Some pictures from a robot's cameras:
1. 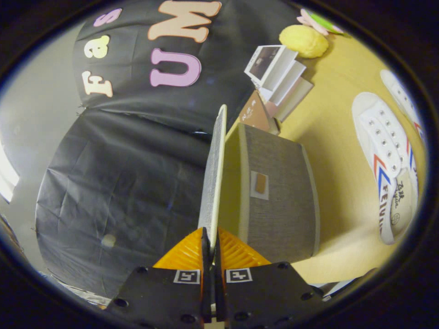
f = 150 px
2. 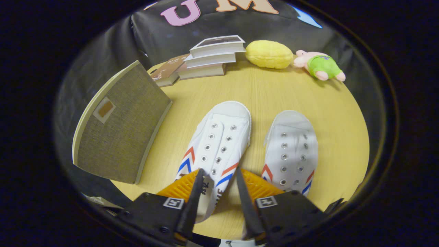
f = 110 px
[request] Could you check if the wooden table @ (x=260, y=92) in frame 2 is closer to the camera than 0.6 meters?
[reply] yes
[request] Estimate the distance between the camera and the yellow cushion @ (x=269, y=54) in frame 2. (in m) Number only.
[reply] 0.247
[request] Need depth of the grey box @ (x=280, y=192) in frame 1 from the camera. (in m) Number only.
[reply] 0.211
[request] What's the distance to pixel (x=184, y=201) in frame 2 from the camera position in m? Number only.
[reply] 0.065
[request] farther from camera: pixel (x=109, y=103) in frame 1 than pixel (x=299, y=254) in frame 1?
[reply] yes
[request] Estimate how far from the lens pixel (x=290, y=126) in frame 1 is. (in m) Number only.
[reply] 0.381
